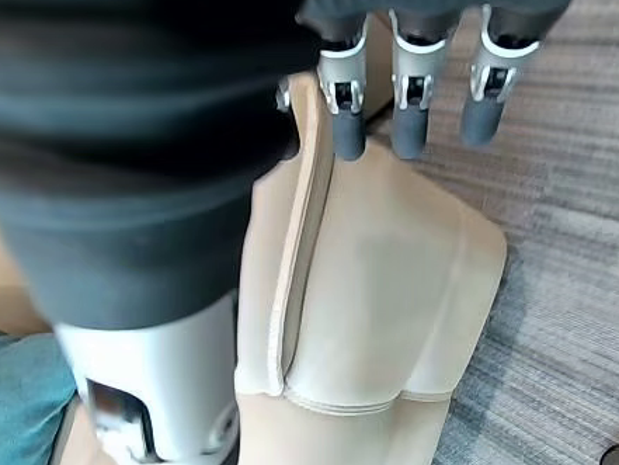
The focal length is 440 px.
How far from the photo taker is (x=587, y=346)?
0.581 meters

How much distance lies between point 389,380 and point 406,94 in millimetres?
392

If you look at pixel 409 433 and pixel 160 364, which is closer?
pixel 160 364

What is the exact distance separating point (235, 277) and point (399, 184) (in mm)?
378

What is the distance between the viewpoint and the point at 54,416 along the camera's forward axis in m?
0.600

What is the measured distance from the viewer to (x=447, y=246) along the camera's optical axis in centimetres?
51.7

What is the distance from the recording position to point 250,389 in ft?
1.274

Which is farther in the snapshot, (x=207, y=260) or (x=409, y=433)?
(x=409, y=433)

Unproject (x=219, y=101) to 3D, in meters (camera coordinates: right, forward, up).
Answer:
(-0.012, 0.062, 0.018)

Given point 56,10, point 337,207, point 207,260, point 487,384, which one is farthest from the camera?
point 487,384

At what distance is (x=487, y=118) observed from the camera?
6.50 inches

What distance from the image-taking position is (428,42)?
13.8cm

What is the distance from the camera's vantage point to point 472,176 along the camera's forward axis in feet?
2.314

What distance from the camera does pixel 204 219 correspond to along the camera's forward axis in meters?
0.068

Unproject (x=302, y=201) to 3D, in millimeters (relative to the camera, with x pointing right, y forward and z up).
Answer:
(-5, 355, 25)

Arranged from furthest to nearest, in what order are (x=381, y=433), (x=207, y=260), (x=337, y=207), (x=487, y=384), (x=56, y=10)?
1. (x=487, y=384)
2. (x=381, y=433)
3. (x=337, y=207)
4. (x=207, y=260)
5. (x=56, y=10)

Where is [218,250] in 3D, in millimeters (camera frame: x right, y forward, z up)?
(-15, 73, -3)

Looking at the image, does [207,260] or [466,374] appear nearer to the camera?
[207,260]

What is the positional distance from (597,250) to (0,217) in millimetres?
683

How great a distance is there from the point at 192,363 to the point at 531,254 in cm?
66.0

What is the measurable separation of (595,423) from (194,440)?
655 millimetres

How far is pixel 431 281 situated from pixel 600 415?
302mm

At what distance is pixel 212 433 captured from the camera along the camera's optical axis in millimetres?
85
